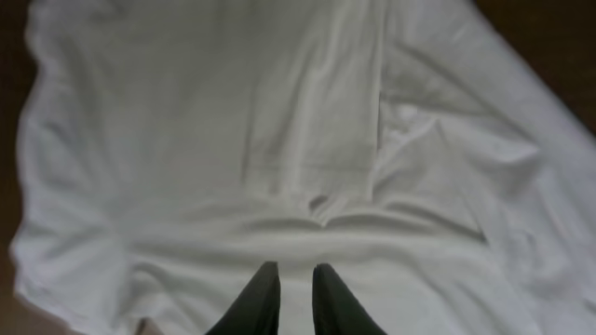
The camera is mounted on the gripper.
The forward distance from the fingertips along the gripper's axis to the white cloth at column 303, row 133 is 12.4 centimetres.
